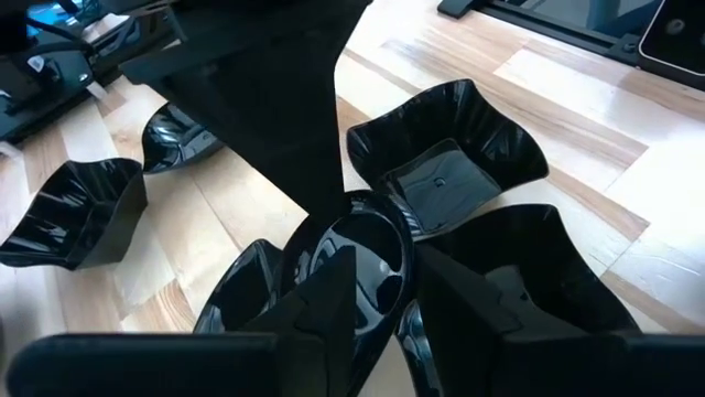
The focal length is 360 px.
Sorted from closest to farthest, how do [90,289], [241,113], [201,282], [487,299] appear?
[487,299] → [241,113] → [201,282] → [90,289]

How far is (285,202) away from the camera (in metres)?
0.248

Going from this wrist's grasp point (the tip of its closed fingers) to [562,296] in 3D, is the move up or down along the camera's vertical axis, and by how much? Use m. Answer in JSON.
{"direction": "down", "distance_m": 0.023}

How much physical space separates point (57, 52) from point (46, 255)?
272mm

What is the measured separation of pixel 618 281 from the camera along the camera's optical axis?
0.171 m

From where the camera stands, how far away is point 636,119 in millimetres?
214

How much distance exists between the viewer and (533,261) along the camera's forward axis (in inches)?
6.83

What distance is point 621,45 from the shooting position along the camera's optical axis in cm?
24.4

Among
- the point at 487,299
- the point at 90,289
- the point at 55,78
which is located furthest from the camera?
the point at 55,78

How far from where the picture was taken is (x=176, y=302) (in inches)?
8.97

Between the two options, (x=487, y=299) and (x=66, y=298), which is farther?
(x=66, y=298)

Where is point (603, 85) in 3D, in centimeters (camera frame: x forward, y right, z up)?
(23.4, 16.4, 7.7)

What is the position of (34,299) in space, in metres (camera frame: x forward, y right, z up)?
(0.260, -0.236, -0.072)

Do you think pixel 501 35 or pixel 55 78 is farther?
pixel 55 78

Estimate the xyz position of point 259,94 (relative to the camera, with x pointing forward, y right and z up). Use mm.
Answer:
(96, -26, 29)

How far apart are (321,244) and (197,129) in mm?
214

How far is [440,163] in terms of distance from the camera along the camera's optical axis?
23.2 centimetres

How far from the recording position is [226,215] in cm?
25.6

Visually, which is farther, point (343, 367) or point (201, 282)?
point (201, 282)

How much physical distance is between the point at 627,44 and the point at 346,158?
20.8 cm

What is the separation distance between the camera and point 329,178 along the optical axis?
119 millimetres

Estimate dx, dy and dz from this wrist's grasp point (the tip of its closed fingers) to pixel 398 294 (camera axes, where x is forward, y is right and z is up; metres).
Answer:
(0.009, 0.004, -0.012)

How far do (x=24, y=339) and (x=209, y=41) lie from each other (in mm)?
286

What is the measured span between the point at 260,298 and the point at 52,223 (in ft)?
0.632

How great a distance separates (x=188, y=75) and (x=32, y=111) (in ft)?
1.366

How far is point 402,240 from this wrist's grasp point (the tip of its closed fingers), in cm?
1.6

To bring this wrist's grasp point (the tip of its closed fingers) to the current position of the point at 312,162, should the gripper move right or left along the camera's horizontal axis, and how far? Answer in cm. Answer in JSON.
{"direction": "left", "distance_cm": 2.4}
